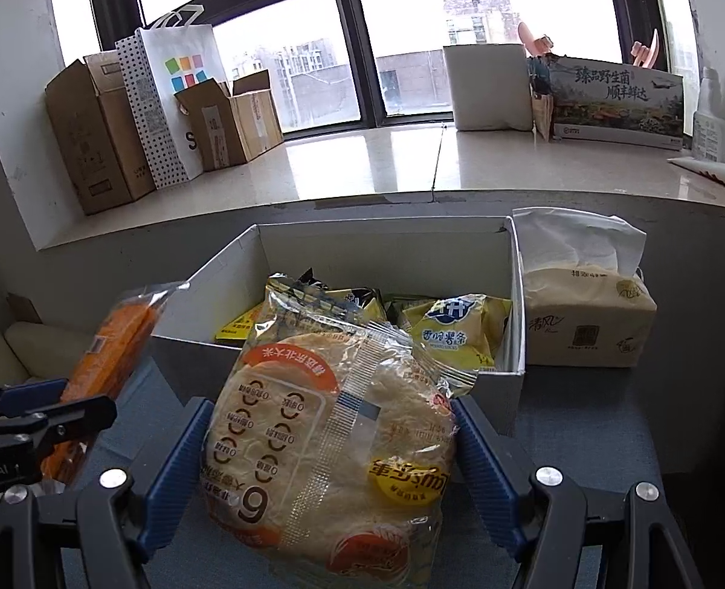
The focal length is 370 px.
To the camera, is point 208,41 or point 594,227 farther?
point 208,41

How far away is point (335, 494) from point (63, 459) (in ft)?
0.50

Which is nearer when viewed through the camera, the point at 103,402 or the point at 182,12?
the point at 103,402

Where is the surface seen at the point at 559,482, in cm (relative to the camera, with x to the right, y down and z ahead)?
(4.8, 4.4, 7.1)

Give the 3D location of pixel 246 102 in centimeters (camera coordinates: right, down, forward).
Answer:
(-25.9, -44.7, 74.8)

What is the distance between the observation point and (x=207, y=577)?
0.20m

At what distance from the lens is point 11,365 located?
0.82 m

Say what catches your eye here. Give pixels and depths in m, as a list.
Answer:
- round rice cracker bag [329,443]: 0.094 m
- yellow chip bag [447,334]: 0.255 m
- tissue pack [589,322]: 0.281 m
- white box [507,376]: 0.175 m

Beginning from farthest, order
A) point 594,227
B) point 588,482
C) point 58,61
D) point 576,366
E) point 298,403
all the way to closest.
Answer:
point 58,61 → point 576,366 → point 594,227 → point 588,482 → point 298,403

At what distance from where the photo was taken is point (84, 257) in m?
0.61

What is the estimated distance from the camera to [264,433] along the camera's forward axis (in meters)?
0.09

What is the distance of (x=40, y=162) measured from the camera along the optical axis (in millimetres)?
631

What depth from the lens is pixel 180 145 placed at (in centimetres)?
72.4

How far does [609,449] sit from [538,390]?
0.293 feet

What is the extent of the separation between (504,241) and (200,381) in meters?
0.30

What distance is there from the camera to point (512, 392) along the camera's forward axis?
180mm

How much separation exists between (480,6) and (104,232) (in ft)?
3.21

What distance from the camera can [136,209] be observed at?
65.2 cm
